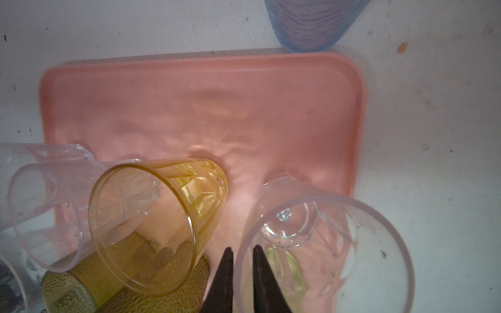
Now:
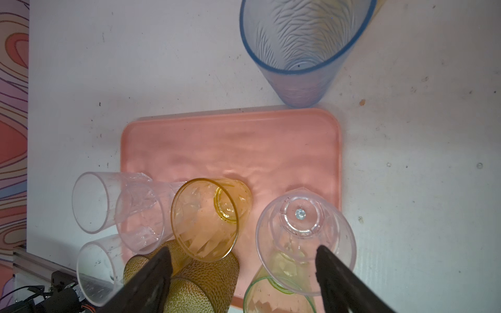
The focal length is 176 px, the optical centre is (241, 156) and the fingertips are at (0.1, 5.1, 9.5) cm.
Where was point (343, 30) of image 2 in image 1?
out of view
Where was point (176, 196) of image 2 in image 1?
[93, 191]
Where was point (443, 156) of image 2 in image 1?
out of view
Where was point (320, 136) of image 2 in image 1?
[331, 100]
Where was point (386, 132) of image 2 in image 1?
[431, 97]
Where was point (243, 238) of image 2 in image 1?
[216, 235]
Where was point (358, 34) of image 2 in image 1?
out of view
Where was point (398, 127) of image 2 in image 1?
[452, 91]
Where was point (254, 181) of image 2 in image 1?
[232, 162]
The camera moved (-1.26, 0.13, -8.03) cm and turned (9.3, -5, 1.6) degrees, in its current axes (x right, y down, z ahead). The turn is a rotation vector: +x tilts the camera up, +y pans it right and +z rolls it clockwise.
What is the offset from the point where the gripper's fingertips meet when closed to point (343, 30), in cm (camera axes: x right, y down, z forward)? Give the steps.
In image 1: out of view, so can't triangulate
Estimated depth ≈ 13.7 cm
Right of the camera ≈ 8.0 cm
Down from the camera ≈ -9.2 cm
From the fingertips = (right, down, depth) − fingertips = (8.0, -9.2, 13.7) − (0.1, 5.1, 9.5) = (7.9, -14.3, 4.2) cm
Would closing now pinch that exact spot? no
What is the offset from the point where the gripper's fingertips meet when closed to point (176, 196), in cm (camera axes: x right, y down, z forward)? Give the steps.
In image 1: (93, 191)
Lens distortion: small
Corrected for the turn = (93, 191) rotated by (-9.3, 5, -1.6) degrees = (113, 222)
Shift in x = 113 − 176 = -63 px
Pixels from centre = 113 − 241 = -128 px
Depth = (focal length × move right − pixels from centre × move ahead) ÷ shift = (176 × (-1.26) − (-128) × (-8.03)) ÷ (-63) = (-221.76 − 1027.84) ÷ (-63) = -1249.6 ÷ (-63) = 19.8 cm
Right of the camera ≈ -7.4 cm
Down from the camera ≈ 4.3 cm
From the fingertips = (right, down, depth) − fingertips = (-7.4, 4.3, 19.8) − (0.1, 5.1, 9.5) = (-7.5, -0.8, 10.3) cm
Would closing now pinch that exact spot? no
